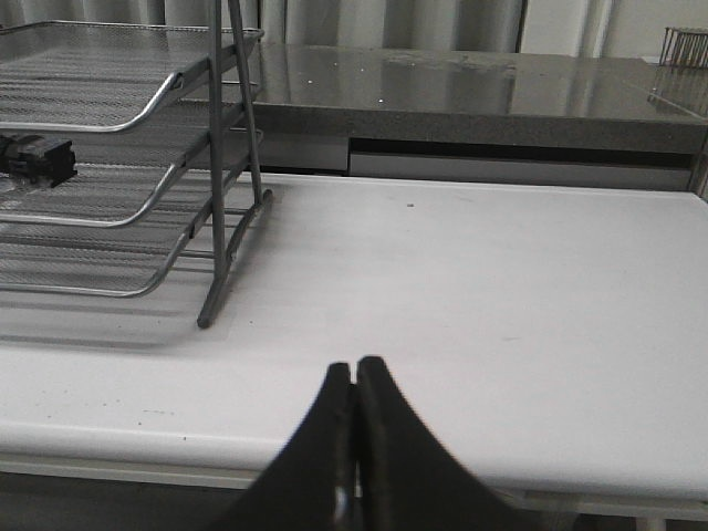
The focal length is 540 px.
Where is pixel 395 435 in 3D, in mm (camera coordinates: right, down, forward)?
(6, 27, 82)

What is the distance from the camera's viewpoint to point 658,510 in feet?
1.050

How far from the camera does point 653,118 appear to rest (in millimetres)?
674

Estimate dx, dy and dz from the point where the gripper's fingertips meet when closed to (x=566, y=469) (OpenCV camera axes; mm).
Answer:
(120, 93, 198)

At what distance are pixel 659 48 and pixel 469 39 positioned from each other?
39.4cm

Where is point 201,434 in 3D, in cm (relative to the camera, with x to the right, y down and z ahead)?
(-9.6, 11.1, 33.6)

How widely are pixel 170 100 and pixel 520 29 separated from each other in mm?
989

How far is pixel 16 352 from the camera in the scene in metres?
0.400

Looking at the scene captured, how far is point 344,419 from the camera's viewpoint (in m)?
0.087

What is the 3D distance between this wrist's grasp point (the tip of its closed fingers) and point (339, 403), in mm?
26

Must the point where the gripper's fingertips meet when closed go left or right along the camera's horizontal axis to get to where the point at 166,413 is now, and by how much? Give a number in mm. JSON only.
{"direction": "left", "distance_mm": 124}

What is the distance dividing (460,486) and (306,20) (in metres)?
1.230

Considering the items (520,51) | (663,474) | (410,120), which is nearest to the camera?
(663,474)

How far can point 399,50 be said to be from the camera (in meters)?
1.157

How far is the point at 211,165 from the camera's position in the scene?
0.443 metres

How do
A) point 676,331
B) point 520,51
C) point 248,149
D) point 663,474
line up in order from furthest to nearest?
point 520,51 → point 248,149 → point 676,331 → point 663,474

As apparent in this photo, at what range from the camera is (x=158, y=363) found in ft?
1.283

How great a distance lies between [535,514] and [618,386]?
0.109 metres

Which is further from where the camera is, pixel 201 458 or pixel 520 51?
pixel 520 51

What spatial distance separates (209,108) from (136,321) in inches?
7.10

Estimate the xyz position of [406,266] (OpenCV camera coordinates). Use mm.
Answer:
(47, 12, 525)

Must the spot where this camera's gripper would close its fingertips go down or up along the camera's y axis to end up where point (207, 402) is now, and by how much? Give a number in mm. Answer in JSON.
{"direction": "down", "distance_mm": 66}

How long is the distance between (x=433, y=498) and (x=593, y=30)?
1.270 m

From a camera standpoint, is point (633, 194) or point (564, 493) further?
point (633, 194)

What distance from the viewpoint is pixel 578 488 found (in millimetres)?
313

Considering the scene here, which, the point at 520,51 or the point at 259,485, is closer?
the point at 259,485

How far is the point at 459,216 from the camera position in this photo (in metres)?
0.629
